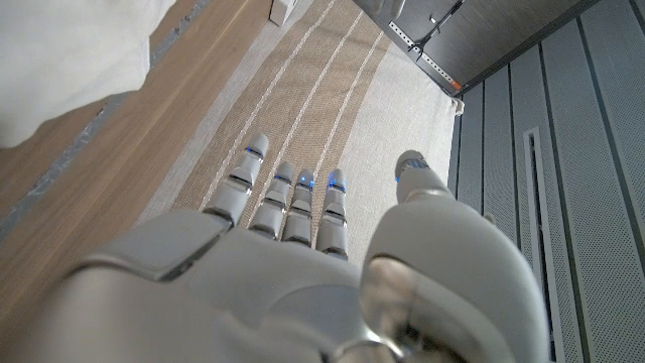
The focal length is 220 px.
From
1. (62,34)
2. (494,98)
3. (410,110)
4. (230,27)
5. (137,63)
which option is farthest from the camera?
(494,98)

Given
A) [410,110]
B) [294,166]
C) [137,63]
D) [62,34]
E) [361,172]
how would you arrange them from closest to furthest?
[62,34] → [137,63] → [294,166] → [361,172] → [410,110]

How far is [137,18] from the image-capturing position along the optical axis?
0.721 ft

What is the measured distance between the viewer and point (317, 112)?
68.5 cm

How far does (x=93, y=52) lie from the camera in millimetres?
188

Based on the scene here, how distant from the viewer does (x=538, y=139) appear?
132.4cm

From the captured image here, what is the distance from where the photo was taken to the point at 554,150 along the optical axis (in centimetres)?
122.7

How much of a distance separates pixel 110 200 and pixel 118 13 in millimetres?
240

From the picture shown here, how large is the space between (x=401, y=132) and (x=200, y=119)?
64.6 cm

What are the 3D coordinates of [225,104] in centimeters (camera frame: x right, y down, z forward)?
(-25.9, -20.1, 57.2)

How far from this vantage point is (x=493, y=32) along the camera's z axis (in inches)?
64.84

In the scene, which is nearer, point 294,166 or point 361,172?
point 294,166

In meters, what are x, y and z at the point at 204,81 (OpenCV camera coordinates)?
(-0.246, -0.201, 0.450)

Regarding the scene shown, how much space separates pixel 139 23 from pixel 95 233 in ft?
0.91

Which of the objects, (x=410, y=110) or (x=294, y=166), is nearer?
(x=294, y=166)

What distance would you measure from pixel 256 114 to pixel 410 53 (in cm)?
184.0

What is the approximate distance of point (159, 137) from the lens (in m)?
0.38

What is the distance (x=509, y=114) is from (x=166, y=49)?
197.6 cm

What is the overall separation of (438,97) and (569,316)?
100.7cm

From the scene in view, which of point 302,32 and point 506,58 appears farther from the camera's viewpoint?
point 506,58

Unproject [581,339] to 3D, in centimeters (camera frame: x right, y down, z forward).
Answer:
(100.3, 54.6, 88.5)

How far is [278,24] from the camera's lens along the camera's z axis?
0.71 meters

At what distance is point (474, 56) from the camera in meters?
1.81
